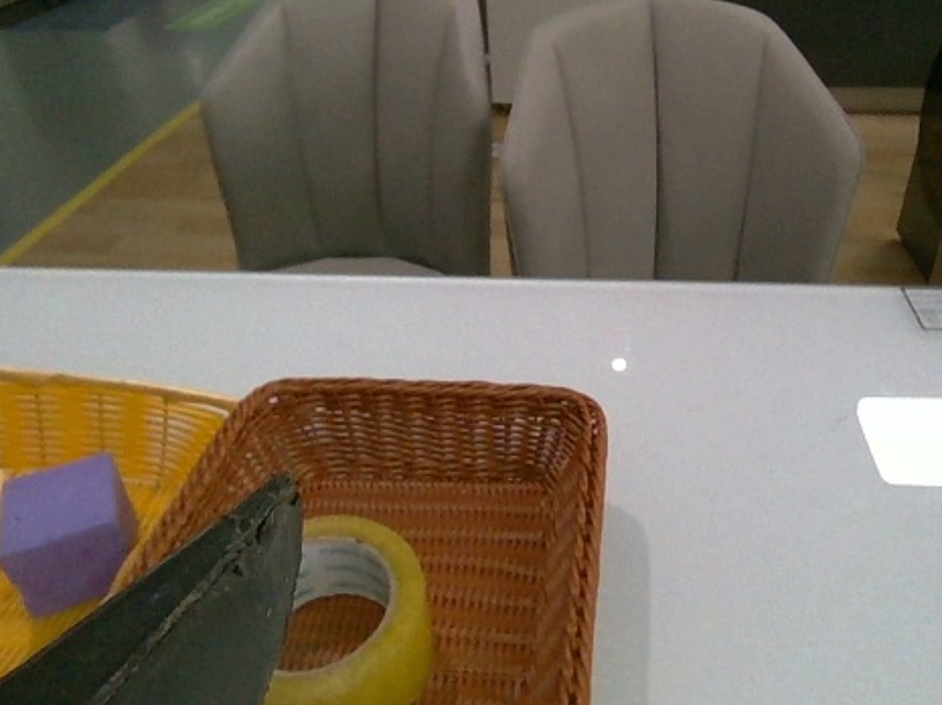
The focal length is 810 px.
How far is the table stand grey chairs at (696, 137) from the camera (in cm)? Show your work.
Physical size ≈ 41.3 cm
Opposite edges: (505, 134), (858, 140)
Size in pixels = √((858 − 505)² + (140 − 134)²) = 353 px
Depth = focal length × physical size / size in pixels = 810 × 41.3 / 353 = 94.8 cm
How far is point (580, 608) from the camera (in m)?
0.400
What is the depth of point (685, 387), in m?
0.688
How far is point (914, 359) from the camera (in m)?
0.729
